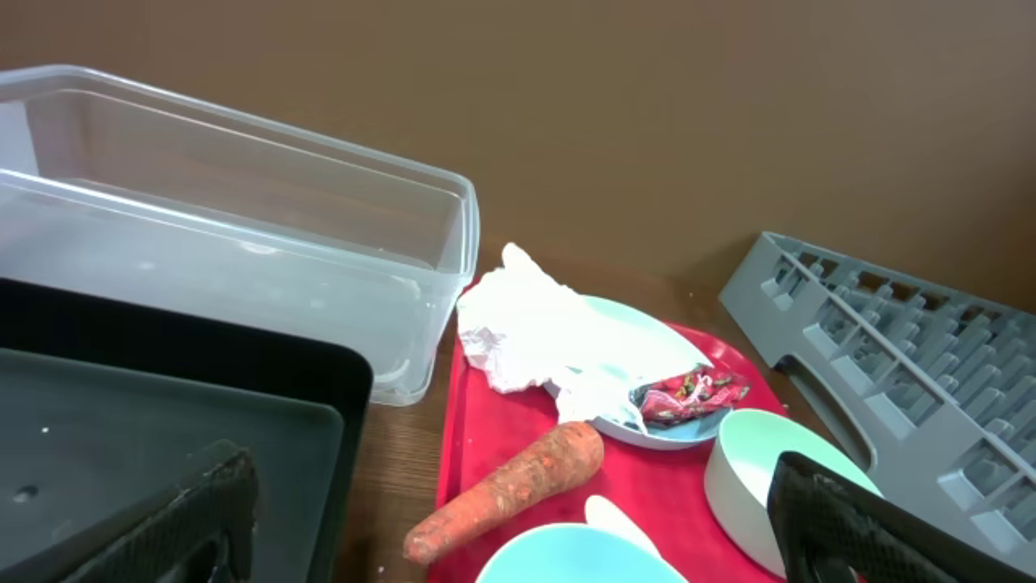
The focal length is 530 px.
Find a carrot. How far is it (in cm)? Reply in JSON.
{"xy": [510, 483], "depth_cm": 27.4}
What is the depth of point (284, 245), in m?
0.28
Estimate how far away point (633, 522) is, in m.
0.32
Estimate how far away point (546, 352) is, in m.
0.39
